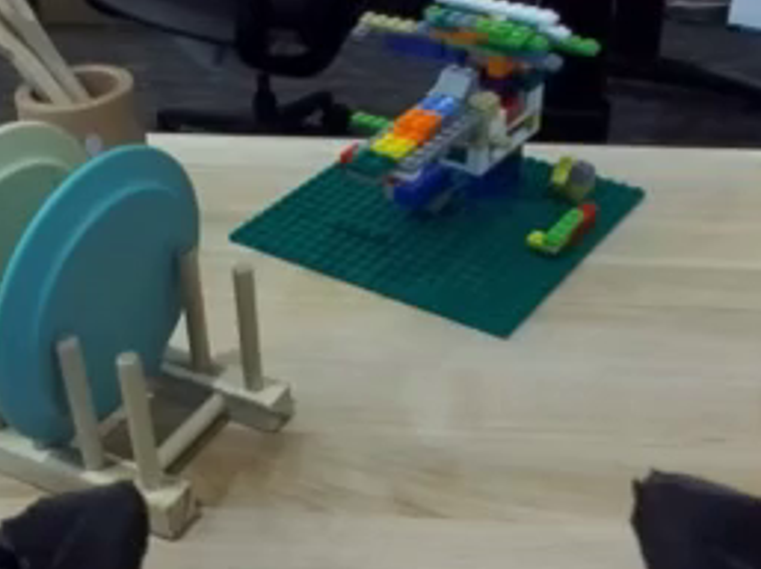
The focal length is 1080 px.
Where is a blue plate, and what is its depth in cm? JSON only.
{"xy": [90, 283], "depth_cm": 36.9}
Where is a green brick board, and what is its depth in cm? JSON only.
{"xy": [451, 262], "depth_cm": 53.6}
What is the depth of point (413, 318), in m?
0.50
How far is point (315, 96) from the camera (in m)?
2.29
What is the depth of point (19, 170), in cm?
38.5
